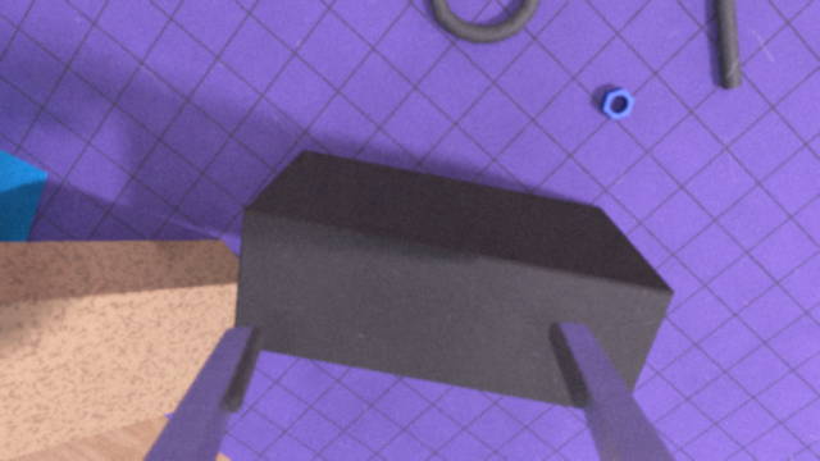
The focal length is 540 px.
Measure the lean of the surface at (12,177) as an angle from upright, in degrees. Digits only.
0

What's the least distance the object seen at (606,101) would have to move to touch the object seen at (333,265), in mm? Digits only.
34

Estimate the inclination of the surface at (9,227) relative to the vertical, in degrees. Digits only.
0

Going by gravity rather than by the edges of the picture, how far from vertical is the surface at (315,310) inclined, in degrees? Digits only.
90

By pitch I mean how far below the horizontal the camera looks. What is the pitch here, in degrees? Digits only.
68

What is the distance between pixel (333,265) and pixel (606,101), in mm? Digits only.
116

